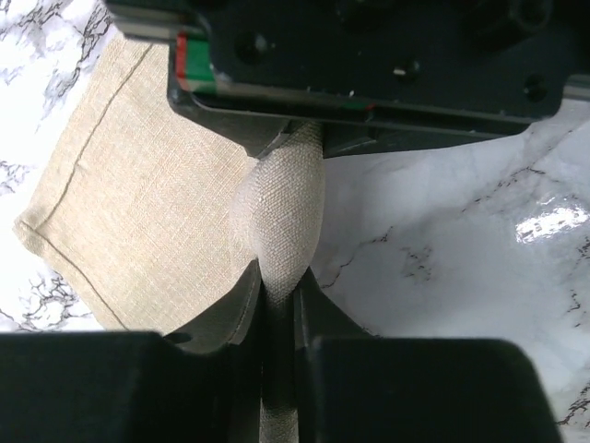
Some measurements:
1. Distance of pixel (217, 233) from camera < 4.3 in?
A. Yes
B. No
B. No
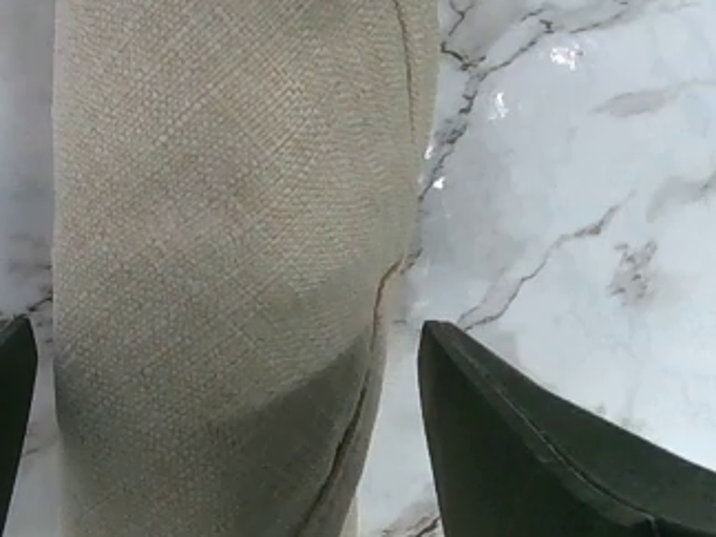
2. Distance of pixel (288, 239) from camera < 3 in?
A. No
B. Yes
A. No
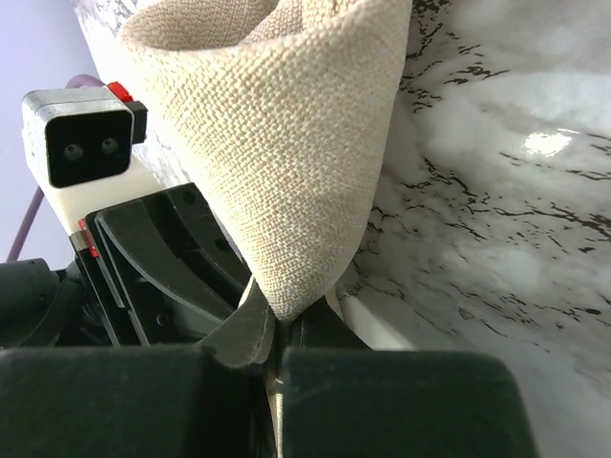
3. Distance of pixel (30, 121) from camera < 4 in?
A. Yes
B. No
B. No
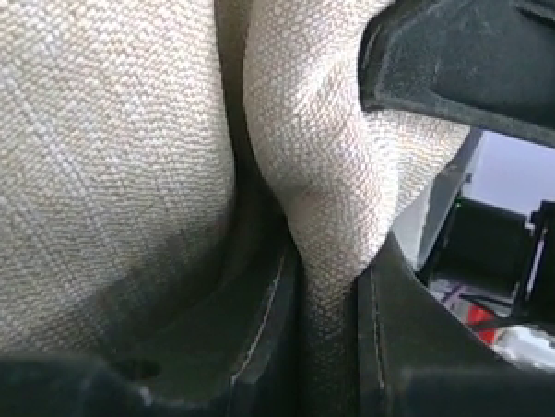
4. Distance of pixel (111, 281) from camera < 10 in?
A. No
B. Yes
B. Yes
